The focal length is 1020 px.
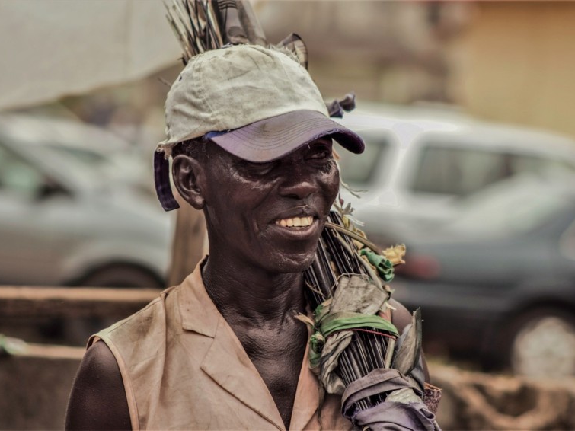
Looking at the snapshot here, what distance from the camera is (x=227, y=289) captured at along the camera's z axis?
2.41 meters

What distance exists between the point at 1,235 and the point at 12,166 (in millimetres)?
611

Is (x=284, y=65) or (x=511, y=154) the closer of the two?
(x=284, y=65)

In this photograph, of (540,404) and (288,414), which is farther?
(540,404)

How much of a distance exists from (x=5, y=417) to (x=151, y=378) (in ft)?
10.2

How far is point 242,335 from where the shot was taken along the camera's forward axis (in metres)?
2.39

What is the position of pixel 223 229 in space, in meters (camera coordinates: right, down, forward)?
(-0.15, 0.03, 2.33)

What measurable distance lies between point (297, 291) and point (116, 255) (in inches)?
259

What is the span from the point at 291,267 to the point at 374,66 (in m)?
21.7

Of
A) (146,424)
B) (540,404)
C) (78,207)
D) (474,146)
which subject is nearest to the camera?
(146,424)

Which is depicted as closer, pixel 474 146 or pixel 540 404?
pixel 540 404

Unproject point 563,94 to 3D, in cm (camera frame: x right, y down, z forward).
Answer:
(527, -231, 1948)

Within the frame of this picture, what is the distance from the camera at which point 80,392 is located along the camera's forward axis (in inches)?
89.1

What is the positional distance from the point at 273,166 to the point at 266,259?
0.69ft

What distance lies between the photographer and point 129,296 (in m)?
5.84

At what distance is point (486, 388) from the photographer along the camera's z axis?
572cm

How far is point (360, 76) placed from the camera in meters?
23.7

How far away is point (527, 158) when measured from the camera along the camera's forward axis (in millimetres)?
11633

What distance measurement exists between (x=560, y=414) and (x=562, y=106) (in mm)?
14762

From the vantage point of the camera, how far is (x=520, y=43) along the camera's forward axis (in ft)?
64.8

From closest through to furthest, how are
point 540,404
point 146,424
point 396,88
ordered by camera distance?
point 146,424, point 540,404, point 396,88

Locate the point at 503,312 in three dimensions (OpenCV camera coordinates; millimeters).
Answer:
(1938, 870, 9134)

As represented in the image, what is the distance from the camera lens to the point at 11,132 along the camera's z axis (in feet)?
32.5
